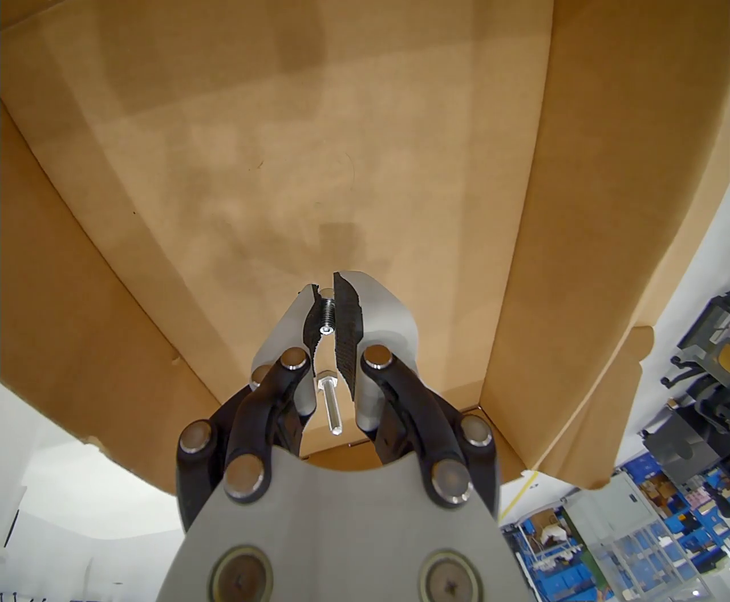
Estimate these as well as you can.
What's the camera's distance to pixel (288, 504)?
2 inches

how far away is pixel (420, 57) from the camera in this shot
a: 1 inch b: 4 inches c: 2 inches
b

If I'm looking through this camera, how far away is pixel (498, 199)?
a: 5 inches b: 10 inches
a

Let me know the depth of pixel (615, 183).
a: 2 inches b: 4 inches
b

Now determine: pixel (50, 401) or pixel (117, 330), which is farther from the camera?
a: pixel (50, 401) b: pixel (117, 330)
b

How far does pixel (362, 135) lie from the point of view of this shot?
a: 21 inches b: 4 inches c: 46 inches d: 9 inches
b

